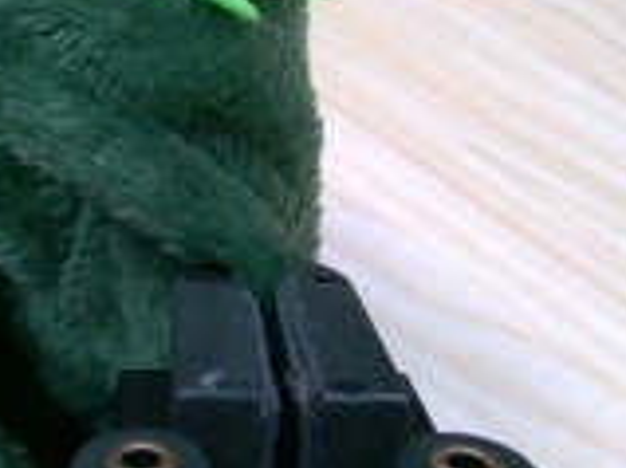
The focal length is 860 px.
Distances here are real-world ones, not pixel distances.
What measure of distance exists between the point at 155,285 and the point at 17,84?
31 mm

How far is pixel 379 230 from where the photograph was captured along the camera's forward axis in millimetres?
293

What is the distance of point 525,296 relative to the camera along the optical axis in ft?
0.922

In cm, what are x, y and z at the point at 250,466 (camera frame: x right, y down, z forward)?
(-0.6, 2.0, 7.5)

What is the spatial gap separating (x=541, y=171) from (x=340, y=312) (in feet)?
0.786

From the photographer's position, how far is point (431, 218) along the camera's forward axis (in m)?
0.298

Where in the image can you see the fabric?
[5, 159]

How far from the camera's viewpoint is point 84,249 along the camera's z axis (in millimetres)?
115

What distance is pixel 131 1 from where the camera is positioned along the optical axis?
0.095 metres

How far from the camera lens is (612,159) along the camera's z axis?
0.324 meters

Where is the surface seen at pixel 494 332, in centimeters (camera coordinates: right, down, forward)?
(5.3, 3.0, 27.1)

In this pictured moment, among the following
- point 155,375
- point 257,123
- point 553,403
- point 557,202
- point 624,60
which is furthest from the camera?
point 624,60

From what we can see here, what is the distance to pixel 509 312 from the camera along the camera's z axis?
277 mm

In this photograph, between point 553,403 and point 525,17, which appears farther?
point 525,17

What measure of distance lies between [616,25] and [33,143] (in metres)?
0.329

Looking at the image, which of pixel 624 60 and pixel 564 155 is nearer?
pixel 564 155

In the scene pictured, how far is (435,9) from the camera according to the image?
0.374m
